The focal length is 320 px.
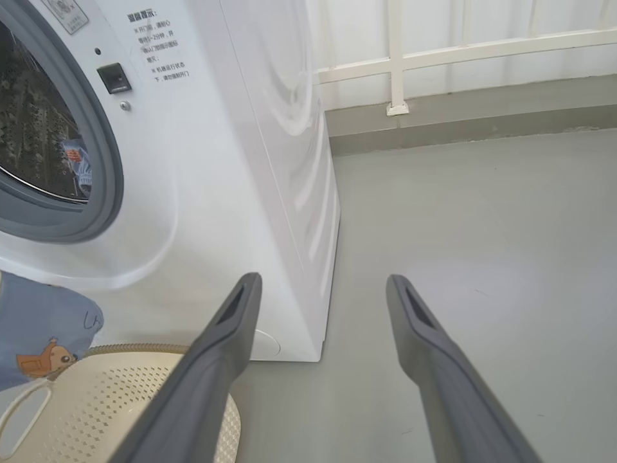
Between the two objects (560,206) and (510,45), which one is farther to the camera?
(510,45)

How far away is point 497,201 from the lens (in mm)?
699

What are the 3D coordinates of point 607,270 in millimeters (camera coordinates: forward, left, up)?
(506, -503, -66)

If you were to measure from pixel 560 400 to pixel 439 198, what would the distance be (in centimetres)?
47.3

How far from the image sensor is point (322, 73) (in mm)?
922

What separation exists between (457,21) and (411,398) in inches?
37.07

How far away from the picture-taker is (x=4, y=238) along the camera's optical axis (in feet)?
1.387

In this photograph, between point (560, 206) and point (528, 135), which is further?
point (528, 135)

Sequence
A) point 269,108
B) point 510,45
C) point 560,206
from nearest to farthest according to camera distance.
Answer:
1. point 269,108
2. point 560,206
3. point 510,45

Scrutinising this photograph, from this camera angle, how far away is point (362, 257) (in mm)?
668

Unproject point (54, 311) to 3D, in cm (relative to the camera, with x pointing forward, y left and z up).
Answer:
(29.2, 23.9, -7.5)

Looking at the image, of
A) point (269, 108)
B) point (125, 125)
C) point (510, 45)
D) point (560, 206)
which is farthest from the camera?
point (510, 45)

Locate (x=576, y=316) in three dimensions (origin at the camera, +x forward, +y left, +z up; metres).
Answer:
(0.462, -0.410, -0.130)

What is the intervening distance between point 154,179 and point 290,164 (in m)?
0.152

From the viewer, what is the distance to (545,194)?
680 mm

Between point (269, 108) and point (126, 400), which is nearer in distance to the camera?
point (269, 108)

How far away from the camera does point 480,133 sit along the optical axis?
891 mm

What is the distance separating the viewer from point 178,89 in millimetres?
237

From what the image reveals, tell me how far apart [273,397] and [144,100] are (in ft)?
1.442

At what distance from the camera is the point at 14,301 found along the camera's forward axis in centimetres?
26.6

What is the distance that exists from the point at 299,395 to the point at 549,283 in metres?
0.452

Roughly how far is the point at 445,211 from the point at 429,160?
0.817 feet

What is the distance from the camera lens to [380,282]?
1.994 ft
